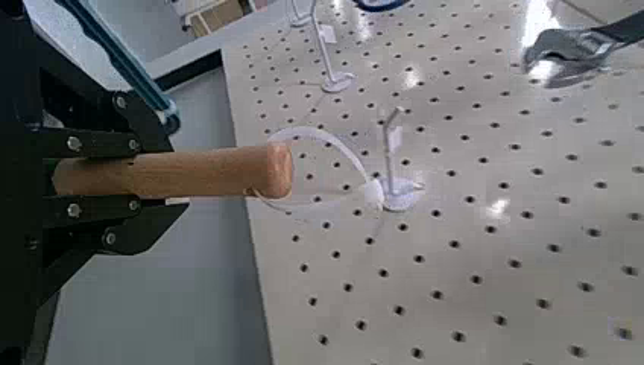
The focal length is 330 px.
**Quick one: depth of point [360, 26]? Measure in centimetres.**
44.1

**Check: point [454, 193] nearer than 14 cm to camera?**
No

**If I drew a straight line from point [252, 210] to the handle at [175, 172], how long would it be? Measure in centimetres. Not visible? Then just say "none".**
21.4

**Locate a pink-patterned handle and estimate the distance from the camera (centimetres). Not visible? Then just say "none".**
none

